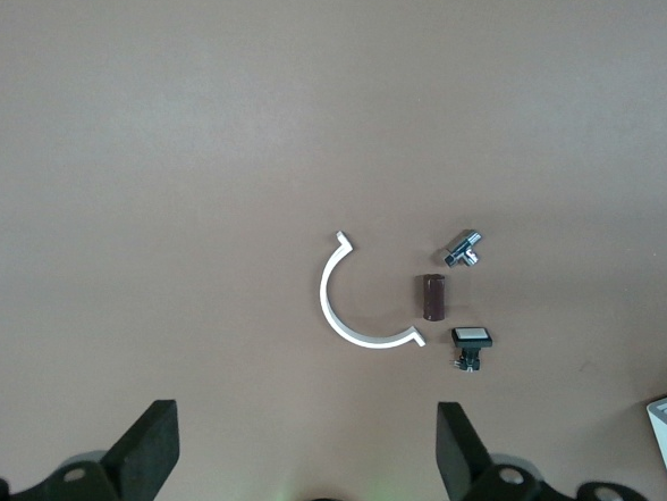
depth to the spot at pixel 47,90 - 59.4 cm.
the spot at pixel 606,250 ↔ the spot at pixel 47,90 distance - 79.5 cm.
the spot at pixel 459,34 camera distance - 55.8 cm.
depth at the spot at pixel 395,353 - 65.0 cm.
